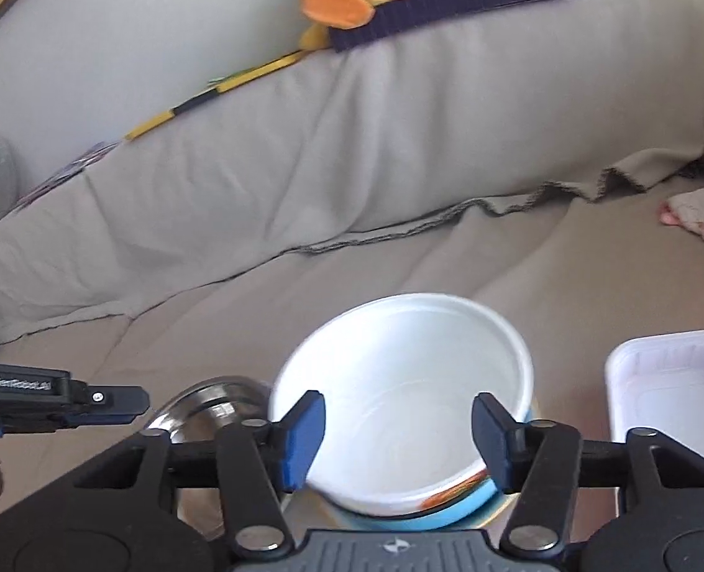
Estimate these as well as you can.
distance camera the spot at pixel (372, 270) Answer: 59.0 cm
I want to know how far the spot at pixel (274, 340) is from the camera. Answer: 54.0 cm
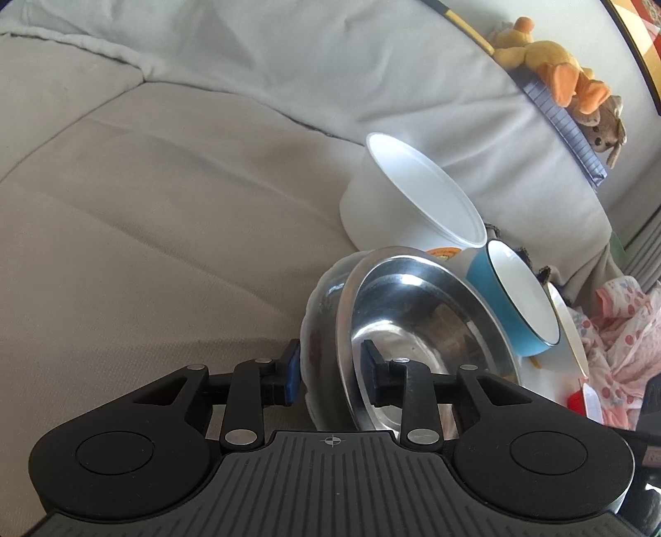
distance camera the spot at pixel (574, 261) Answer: 64.2 cm
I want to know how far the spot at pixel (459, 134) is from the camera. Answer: 46.1 cm
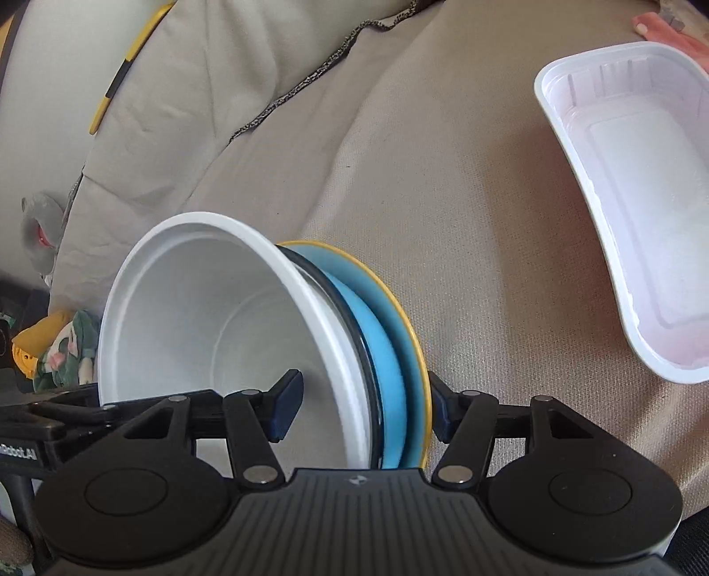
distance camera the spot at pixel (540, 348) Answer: 13.5 cm
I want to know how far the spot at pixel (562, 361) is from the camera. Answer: 12.8 cm
